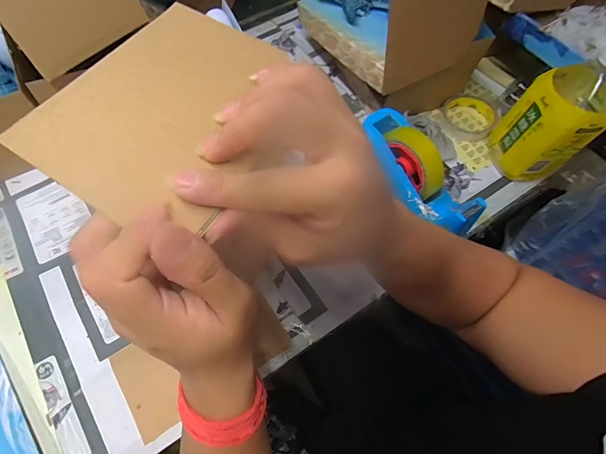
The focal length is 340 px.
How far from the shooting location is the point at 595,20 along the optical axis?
1.854ft

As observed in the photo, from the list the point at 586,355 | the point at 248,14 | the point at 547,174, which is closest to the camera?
the point at 586,355

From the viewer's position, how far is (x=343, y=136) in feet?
0.55

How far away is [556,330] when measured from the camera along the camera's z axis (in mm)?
274

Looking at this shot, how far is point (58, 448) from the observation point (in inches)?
14.06

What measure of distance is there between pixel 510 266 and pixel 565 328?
7.7 centimetres

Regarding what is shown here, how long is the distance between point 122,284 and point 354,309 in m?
0.38

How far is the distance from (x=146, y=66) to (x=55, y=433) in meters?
0.42

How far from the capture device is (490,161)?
0.59m

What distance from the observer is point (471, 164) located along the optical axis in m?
0.60

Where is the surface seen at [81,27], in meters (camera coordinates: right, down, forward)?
(-0.276, -0.249, 0.394)

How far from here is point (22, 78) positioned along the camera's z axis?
0.43m

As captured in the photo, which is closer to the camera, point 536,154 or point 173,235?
point 173,235

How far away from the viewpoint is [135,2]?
1.362 feet

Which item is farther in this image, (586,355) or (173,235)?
(586,355)

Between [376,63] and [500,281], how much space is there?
0.34 metres

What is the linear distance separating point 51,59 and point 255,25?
0.46m

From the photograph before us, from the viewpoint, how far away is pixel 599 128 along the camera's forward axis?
472 millimetres

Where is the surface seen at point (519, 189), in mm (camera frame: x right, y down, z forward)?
(331, -58, 570)

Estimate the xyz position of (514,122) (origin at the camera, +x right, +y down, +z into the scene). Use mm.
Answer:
(305, -153, 538)

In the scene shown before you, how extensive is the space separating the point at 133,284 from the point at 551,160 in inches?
22.75

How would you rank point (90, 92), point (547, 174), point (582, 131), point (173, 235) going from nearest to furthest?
point (173, 235), point (90, 92), point (582, 131), point (547, 174)

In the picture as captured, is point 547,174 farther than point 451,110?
No
